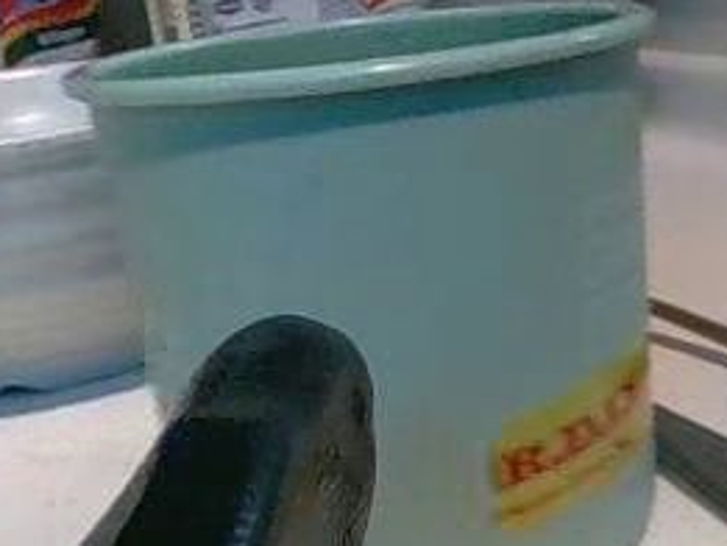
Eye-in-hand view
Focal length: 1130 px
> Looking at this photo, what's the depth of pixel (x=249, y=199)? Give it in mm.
About 146mm.
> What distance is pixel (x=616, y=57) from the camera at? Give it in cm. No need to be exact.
About 15cm.
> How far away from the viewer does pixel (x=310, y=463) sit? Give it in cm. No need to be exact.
About 8cm.
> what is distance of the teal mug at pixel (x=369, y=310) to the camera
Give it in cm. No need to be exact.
About 15cm.
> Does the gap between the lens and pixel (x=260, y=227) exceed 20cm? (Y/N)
N.
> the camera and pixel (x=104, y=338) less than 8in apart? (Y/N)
N.
